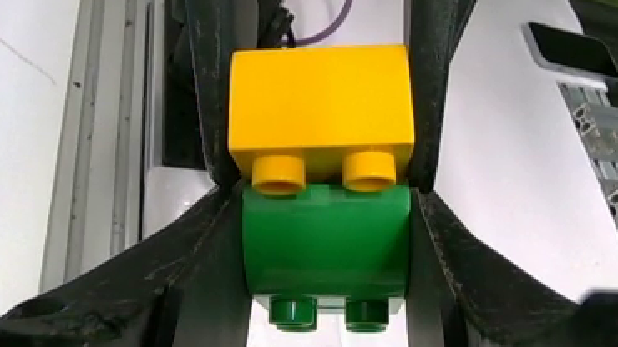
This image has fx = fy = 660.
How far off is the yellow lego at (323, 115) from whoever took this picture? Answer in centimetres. 11.2 centimetres
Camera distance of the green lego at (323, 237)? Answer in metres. 0.123 metres
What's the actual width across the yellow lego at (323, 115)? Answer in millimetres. 31 millimetres
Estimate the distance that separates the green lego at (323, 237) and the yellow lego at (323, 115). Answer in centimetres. 2.5 centimetres
